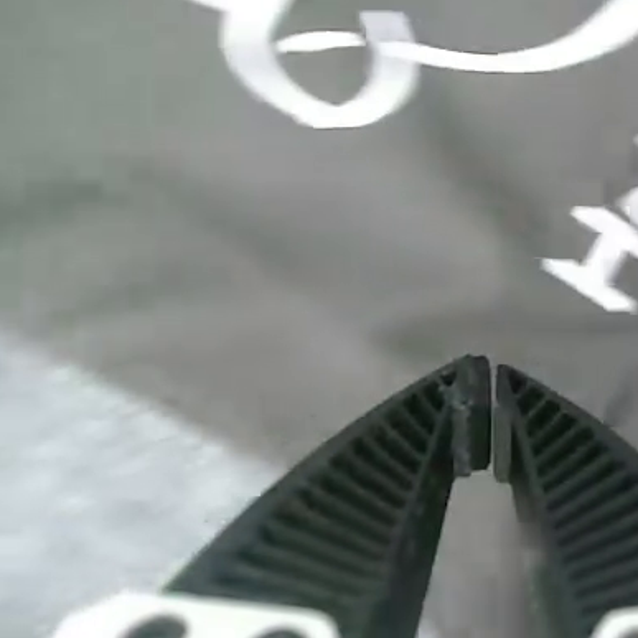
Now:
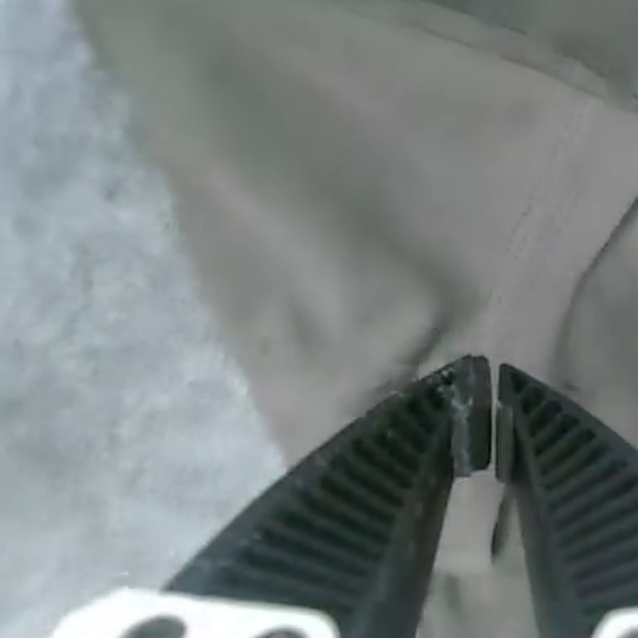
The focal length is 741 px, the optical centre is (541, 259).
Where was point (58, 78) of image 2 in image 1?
out of view
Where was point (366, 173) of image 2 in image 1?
out of view
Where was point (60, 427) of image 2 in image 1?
out of view
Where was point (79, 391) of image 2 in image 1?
out of view
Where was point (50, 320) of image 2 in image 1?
out of view
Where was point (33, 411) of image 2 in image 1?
out of view
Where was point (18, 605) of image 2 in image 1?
out of view
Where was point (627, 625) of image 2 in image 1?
on the gripper
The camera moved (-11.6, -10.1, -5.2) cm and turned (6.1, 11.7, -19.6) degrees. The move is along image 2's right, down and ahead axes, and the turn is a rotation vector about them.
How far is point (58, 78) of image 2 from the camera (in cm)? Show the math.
In image 1: out of view, so can't triangulate
Depth by eye: about 15.0 cm
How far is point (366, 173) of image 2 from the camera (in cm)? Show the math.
In image 1: out of view, so can't triangulate
Depth by eye: about 15.0 cm
